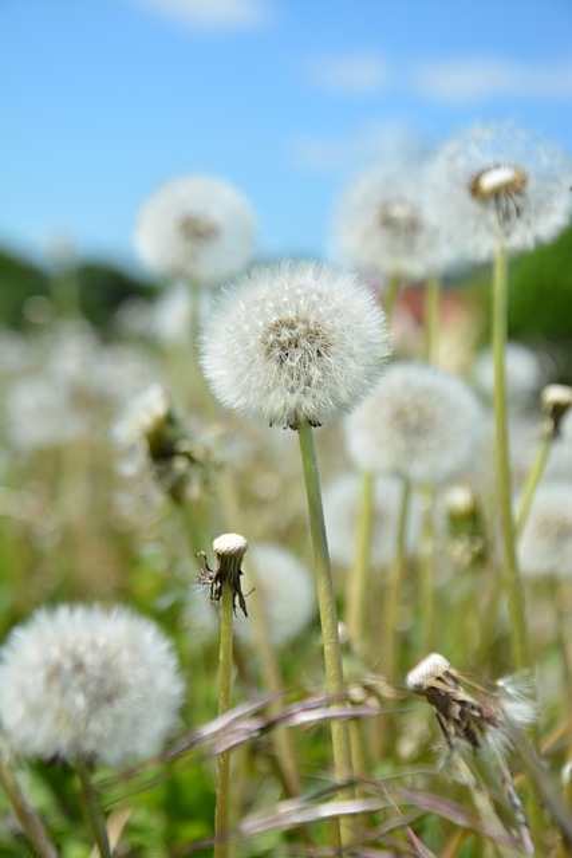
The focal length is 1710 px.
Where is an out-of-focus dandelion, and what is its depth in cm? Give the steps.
Location: (478, 733)
Endpoints: (438, 653), (532, 854)
Size in the image = √((532 - 438)² + (854 - 653)²) = 222 px
Actual size ≈ 5.1 cm
Depth = focal length · actual size / size in the image = 1710 · 5.1 / 222 = 39.3 cm
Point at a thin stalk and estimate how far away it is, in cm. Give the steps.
Location: (504, 473)
Endpoints: (500, 244), (516, 666)
Size in the image = √((516 - 500)² + (666 - 244)²) = 422 px
Actual size ≈ 12.5 cm
Depth = focal length · actual size / size in the image = 1710 · 12.5 / 422 = 50.7 cm
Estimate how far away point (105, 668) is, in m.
0.465
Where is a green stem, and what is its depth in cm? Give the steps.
Location: (326, 610)
Endpoints: (306, 421), (346, 839)
Size in the image = √((346 - 306)² + (839 - 421)²) = 420 px
Actual size ≈ 9.8 cm
Depth = focal length · actual size / size in the image = 1710 · 9.8 / 420 = 39.9 cm
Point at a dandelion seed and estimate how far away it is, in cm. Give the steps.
Location: (294, 343)
Endpoints: (202, 363), (385, 325)
Size in the image = √((385 - 202)² + (363 - 325)²) = 187 px
Actual size ≈ 4.7 cm
Depth = focal length · actual size / size in the image = 1710 · 4.7 / 187 = 43.0 cm
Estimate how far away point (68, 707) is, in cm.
45.8
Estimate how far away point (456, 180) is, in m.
0.559
